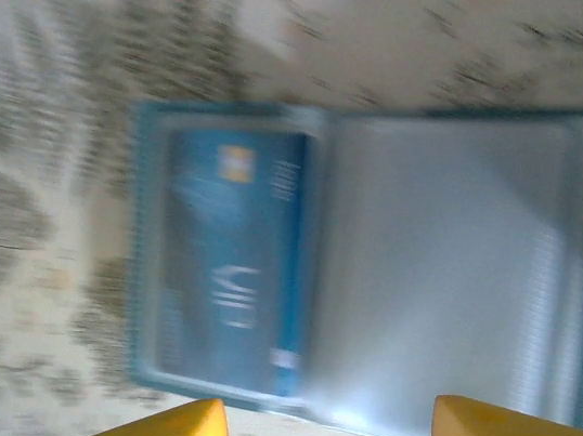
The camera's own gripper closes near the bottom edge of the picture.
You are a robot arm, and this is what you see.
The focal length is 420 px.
Question: Which way, and how far, should the hand shift sideways to be centered on the blue credit card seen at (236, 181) in centimetres?
Answer: 3.0 centimetres to the left or so.

Question: depth from camera for the blue credit card
(Unit: centimetres)
Answer: Looks like 13.9 centimetres.

Question: Based on the wrist camera image, which vertical direction must the end effector shift to point directly at the blue credit card?
Answer: That's a move up.

